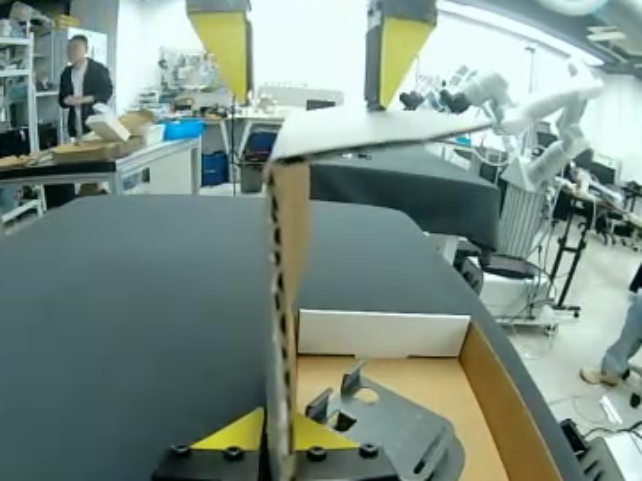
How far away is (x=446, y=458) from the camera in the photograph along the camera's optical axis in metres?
0.196

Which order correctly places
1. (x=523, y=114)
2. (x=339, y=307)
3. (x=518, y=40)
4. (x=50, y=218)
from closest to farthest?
(x=339, y=307) → (x=50, y=218) → (x=523, y=114) → (x=518, y=40)

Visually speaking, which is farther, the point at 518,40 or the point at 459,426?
the point at 518,40

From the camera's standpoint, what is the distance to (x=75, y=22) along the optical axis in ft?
9.543

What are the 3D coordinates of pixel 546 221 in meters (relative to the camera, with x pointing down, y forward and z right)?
(-0.131, 1.783, 1.233)

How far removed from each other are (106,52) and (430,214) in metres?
4.142

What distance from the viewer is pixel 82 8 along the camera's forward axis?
3.202 metres

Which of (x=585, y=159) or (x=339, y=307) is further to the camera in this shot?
(x=585, y=159)

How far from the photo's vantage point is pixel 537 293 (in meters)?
1.632

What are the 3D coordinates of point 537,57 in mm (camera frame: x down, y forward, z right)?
(-989, 1584, 1172)

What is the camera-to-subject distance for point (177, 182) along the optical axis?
3443 millimetres

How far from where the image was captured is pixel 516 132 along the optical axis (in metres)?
1.273

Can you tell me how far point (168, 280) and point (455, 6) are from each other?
490.7 centimetres

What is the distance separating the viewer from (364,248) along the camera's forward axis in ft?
1.732

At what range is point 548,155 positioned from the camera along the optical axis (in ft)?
5.148

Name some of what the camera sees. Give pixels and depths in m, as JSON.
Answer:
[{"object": "stand", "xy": [389, 430], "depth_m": 0.204}, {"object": "box", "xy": [500, 462], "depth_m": 0.196}]

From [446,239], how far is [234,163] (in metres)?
2.946

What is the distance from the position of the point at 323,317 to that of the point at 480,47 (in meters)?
5.084
